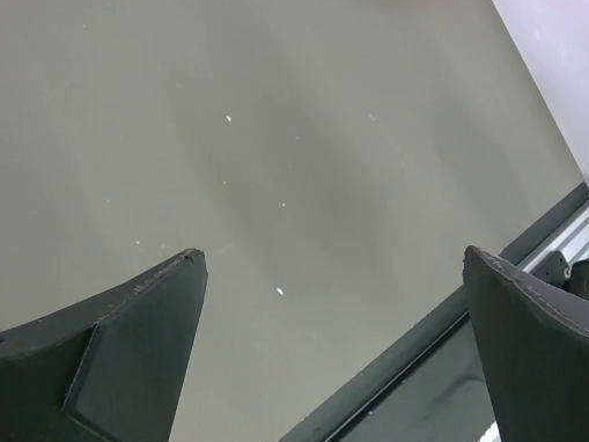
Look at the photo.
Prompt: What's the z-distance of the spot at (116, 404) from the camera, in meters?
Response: approx. 0.095 m

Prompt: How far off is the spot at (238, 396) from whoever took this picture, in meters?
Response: approx. 0.429 m

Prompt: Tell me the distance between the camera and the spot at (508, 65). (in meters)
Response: approx. 0.685 m

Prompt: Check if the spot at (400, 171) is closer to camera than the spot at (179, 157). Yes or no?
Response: no

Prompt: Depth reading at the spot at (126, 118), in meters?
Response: approx. 0.436 m

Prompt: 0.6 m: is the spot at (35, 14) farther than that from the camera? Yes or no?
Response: no

